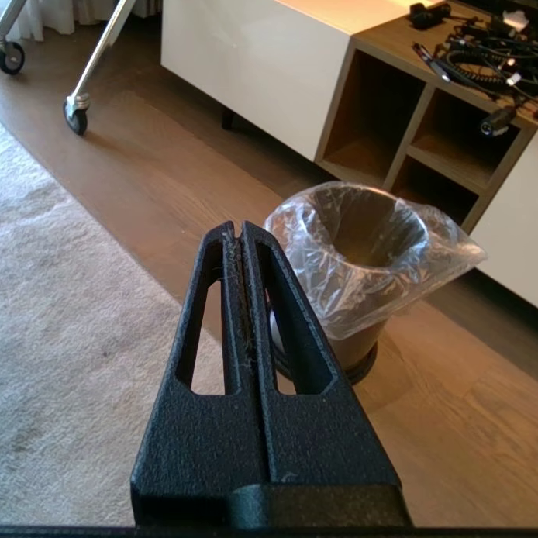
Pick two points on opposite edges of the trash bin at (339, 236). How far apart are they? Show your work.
Physical size ≈ 23.0 cm
Opposite edges: (298, 193), (406, 305)
Apparent size = √((406 − 298)² + (305 − 193)²) = 156 px
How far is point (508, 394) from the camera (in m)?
0.937
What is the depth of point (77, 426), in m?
0.834
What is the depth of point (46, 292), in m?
1.019
